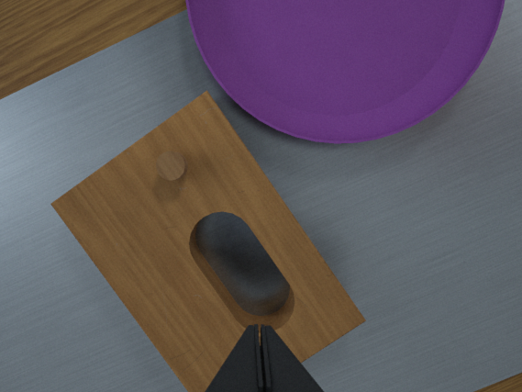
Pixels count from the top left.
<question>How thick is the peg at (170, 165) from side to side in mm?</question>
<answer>12mm.</answer>
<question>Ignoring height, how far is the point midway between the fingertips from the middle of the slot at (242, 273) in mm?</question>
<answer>14mm.</answer>
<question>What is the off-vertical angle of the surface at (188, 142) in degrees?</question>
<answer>90 deg.</answer>
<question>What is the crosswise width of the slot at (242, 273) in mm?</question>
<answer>28mm.</answer>
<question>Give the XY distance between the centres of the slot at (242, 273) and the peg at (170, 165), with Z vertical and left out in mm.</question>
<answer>54mm.</answer>
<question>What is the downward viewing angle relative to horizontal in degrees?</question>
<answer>86 deg.</answer>
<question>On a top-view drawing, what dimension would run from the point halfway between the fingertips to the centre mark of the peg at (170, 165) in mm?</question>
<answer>68mm.</answer>
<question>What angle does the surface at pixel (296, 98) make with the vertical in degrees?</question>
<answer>90 deg.</answer>
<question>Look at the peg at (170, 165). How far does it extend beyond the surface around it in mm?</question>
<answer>9mm.</answer>
